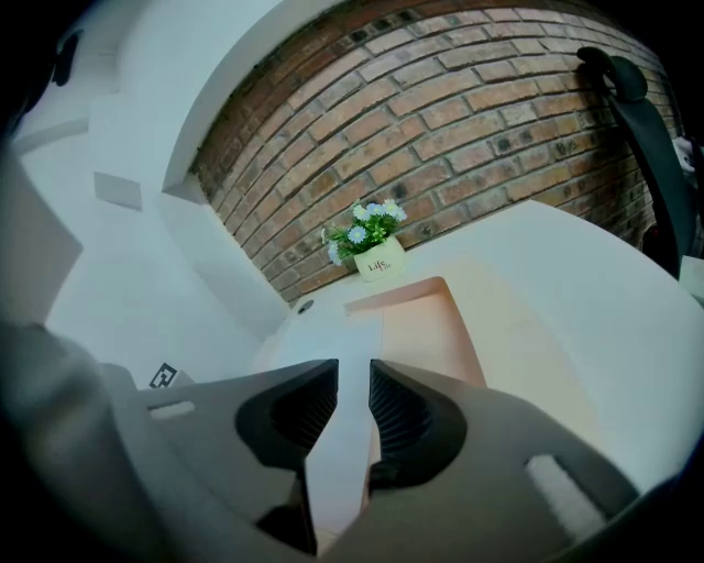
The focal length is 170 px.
how far is it point (x=239, y=228) to point (x=419, y=316)
A) 1.25 m
B) 0.17 m
C) 0.65 m
D) 0.34 m
C
Which is at less depth: point (x=286, y=280) or point (x=263, y=147)?
A) point (x=286, y=280)
B) point (x=263, y=147)
B
Find the distance between point (x=419, y=316) and the camera.
A) 0.23 m
B) 0.12 m
A
How far from the camera would you say point (x=231, y=205) is?
A) 1.89 m
B) 0.96 m
C) 0.48 m
D) 0.25 m
C
How far away does point (x=501, y=339) sit from the point where this was shot?
A) 0.09 m
B) 0.19 m
A
